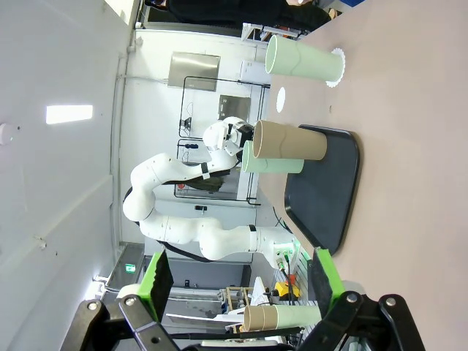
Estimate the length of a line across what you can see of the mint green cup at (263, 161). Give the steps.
Actual size ≈ 15.1 cm
Endpoints: (243, 154), (294, 173)
Apparent size = √((294 − 243)² + (173 − 154)²) = 54 px
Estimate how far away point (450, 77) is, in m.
0.233
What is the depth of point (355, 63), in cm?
46.2
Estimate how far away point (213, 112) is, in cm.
418.2
